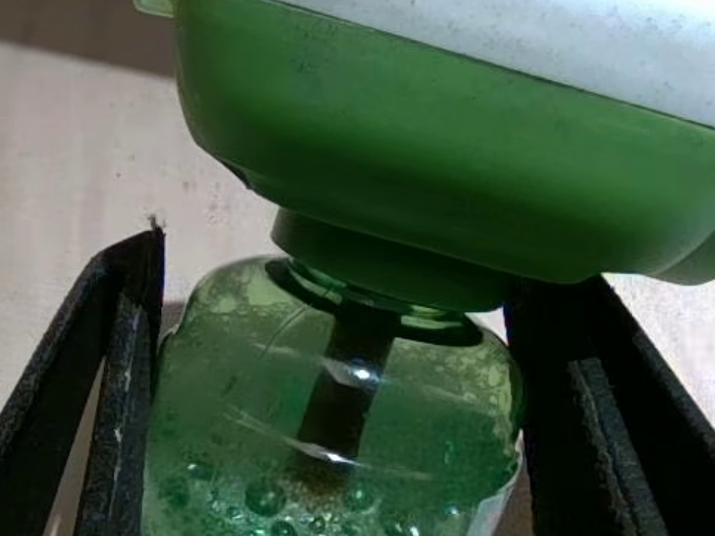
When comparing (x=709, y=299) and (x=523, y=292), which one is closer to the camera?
(x=523, y=292)

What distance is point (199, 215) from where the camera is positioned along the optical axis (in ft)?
0.607

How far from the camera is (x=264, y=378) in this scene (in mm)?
96

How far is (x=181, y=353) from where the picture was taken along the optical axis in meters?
0.100

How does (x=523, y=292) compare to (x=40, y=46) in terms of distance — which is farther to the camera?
(x=40, y=46)

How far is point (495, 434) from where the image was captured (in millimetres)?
100

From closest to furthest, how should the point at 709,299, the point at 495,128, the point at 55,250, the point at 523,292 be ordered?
the point at 495,128 → the point at 523,292 → the point at 55,250 → the point at 709,299

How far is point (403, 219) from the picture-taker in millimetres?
90

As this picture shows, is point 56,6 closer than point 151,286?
No

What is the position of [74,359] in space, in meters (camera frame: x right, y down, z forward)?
(-0.027, 0.009, 0.089)

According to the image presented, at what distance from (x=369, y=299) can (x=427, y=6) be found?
31mm

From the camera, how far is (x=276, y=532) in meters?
0.096

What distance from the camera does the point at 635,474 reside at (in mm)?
82

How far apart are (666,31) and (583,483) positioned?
3.9 cm

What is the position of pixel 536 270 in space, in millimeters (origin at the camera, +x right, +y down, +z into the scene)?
(17, 0, 94)

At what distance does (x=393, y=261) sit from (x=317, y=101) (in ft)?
0.070

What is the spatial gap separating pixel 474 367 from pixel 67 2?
0.569 feet

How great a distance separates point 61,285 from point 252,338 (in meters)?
0.075

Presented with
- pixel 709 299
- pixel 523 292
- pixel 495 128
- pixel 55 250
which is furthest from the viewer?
pixel 709 299

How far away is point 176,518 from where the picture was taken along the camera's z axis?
9.8 centimetres

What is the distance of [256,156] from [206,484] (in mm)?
35

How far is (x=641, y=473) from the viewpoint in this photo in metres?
0.083

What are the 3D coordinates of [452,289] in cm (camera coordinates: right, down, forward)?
(0.9, 0.2, 9.8)
